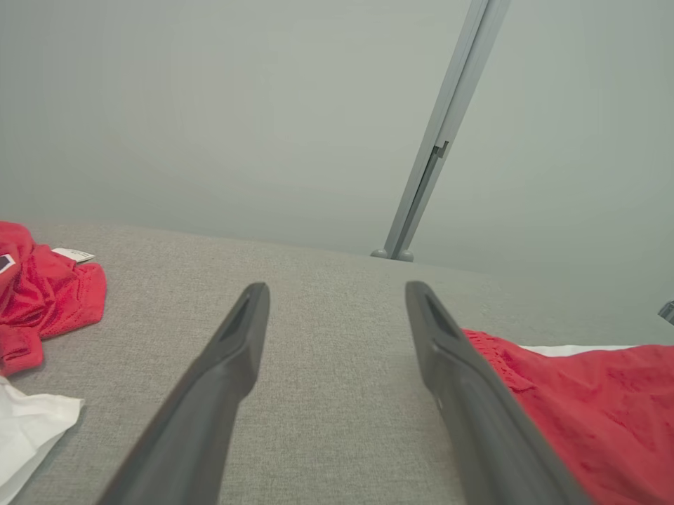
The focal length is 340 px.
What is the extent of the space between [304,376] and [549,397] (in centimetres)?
19.2

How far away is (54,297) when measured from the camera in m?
0.249

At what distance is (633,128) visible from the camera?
29.47 inches

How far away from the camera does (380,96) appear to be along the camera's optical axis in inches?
25.36

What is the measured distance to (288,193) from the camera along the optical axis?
0.711 metres

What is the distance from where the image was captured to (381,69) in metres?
0.622

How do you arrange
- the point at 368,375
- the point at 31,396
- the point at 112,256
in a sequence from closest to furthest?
the point at 31,396 < the point at 368,375 < the point at 112,256

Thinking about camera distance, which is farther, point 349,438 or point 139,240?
point 139,240

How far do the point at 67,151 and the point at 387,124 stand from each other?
57.9cm

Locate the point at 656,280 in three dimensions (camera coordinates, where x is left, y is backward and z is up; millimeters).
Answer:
(-997, -1019, -87)

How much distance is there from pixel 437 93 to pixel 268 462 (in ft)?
2.184

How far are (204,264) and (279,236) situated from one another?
387 millimetres

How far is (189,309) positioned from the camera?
299 millimetres

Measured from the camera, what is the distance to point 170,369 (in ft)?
0.794

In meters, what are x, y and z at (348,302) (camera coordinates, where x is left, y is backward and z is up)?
(-0.012, -0.362, -0.054)

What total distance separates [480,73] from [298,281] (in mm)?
560

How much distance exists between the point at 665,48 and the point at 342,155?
0.697 meters

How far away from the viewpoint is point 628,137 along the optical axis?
75.9 centimetres

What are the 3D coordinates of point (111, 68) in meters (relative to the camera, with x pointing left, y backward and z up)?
(0.362, -0.560, 0.297)

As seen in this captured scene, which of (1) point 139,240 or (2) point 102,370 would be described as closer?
(2) point 102,370

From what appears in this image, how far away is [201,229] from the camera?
72.0 centimetres

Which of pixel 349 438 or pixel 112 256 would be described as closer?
pixel 349 438

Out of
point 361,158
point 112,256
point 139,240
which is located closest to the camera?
point 112,256
